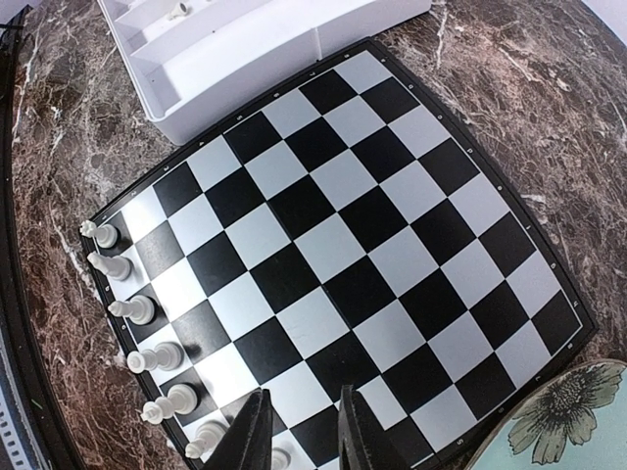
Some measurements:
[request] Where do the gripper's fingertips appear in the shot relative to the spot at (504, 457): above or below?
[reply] above
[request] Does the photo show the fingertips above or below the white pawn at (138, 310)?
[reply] below
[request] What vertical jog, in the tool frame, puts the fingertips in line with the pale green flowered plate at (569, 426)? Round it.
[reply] 10 centimetres down
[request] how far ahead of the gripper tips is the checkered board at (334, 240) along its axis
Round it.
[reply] 12 centimetres
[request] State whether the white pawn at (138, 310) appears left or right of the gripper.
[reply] left
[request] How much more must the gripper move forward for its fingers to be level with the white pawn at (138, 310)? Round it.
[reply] 9 centimetres
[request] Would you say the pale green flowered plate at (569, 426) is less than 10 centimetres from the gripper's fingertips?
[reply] no
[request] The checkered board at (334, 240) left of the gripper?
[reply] no
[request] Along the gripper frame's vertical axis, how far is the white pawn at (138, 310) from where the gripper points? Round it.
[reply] 4 centimetres down
